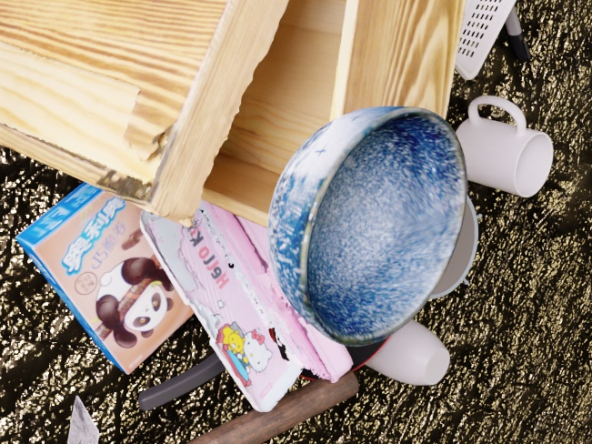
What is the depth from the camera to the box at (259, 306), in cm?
67.9
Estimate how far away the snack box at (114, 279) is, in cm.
66.8
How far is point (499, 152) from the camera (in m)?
0.90
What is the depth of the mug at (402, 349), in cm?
95.1
